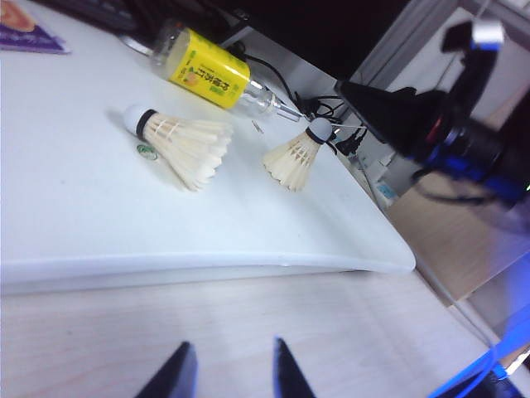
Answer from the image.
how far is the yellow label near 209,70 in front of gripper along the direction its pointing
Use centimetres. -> Something like 39.3 centimetres.
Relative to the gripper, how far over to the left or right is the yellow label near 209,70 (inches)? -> About 2.7 inches left, I think.
